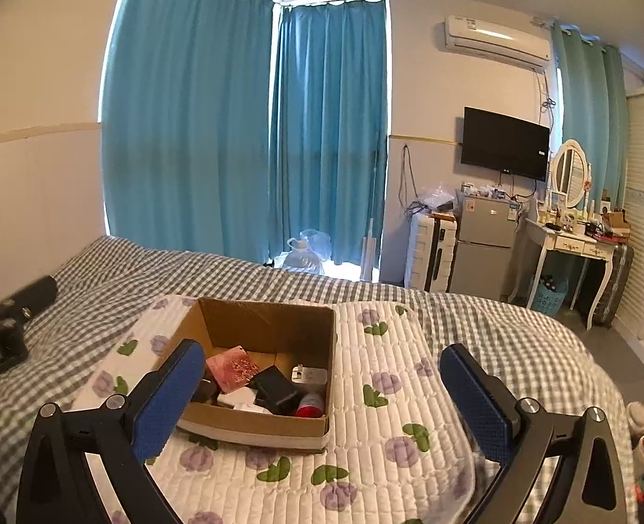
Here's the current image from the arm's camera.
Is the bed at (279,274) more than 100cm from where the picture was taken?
No.
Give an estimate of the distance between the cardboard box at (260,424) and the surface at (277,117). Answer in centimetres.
225.7cm.
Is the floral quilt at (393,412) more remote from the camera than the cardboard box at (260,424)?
Yes.
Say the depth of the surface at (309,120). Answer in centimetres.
206.5cm.
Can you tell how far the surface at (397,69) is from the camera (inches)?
67.5in.
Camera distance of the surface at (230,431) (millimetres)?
268mm.
